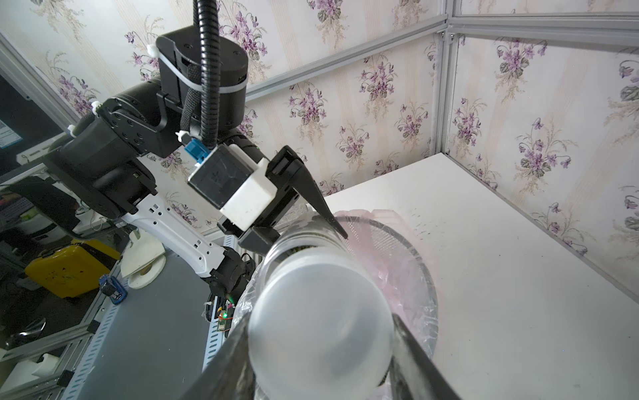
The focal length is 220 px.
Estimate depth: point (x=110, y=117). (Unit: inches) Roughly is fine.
I'd estimate 10 in.
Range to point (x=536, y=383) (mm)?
Depth: 360 mm.
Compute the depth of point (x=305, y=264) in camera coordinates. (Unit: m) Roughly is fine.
0.08 m, roughly.
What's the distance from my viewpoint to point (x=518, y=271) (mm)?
Estimated at 483 mm.
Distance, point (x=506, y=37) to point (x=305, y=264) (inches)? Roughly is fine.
Roughly 28 in in a straight line.
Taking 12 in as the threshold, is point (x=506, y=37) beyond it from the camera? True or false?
True.
